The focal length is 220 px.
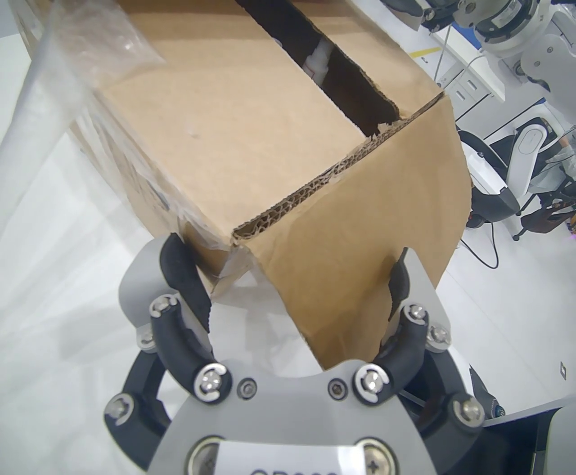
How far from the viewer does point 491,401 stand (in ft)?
1.850

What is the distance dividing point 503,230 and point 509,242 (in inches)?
4.61

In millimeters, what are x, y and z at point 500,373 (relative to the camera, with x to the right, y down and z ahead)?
(1281, 843, 1210)

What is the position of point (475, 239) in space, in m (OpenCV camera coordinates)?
(1.424, 0.020, 1.627)

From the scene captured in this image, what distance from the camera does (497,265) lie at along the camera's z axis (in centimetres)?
162.0

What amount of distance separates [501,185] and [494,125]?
1.312 metres

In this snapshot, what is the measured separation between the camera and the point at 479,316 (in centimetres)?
131.3

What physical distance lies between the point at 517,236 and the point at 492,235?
442mm

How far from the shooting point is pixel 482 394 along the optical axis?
22.86 inches

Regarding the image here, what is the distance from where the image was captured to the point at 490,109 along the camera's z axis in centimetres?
205.9

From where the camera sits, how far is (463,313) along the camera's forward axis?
1272mm

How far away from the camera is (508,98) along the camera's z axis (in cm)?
192.1

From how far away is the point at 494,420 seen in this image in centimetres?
44.1

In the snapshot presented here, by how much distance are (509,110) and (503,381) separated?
97.44 inches

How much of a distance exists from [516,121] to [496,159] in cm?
101.9

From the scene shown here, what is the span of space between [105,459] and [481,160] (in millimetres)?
2095

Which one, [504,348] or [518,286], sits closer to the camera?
[504,348]

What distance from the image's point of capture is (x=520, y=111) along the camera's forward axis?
1.906m

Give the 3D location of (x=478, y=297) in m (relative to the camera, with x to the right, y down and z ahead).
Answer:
(1.237, 0.404, 1.381)
